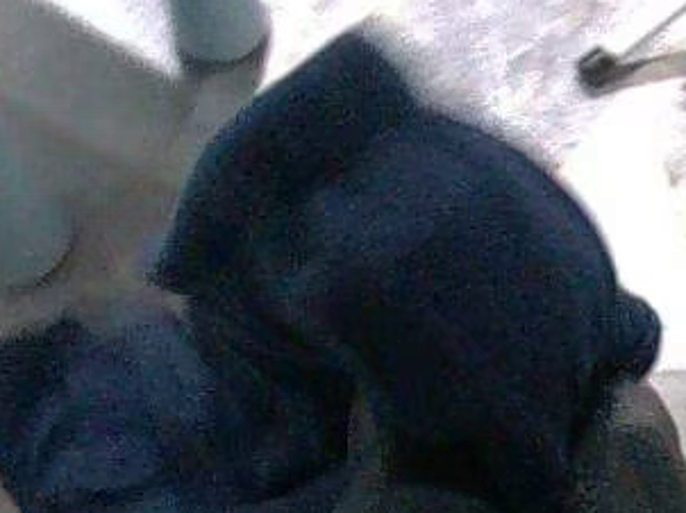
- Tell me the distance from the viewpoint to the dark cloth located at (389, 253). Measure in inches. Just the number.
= 2.6
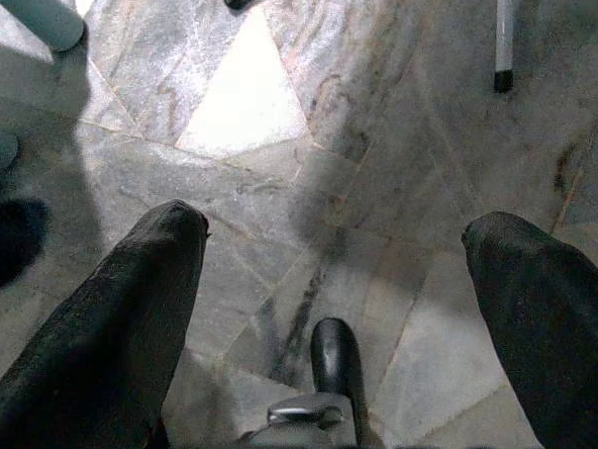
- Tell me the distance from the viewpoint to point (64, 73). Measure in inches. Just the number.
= 29.5
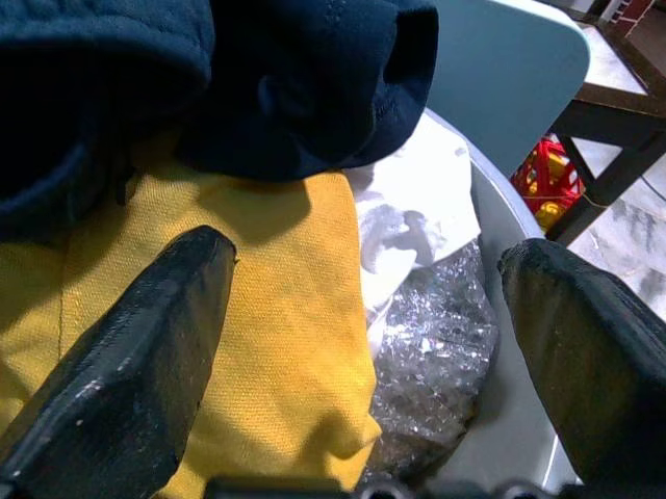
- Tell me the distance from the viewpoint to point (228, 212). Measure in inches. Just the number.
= 4.9
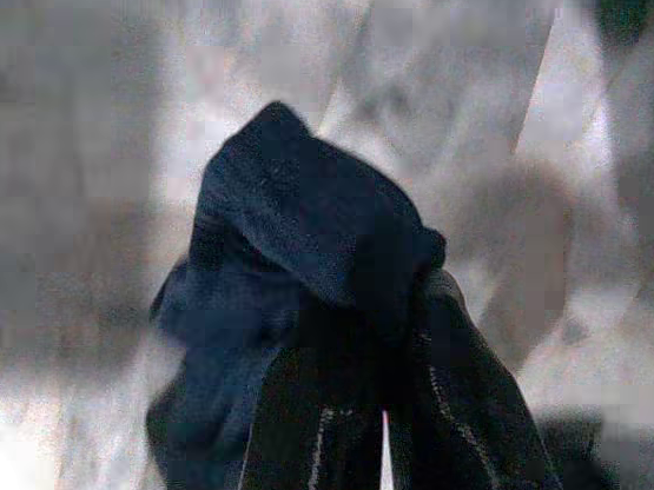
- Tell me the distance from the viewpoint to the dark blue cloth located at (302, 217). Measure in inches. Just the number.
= 2.9
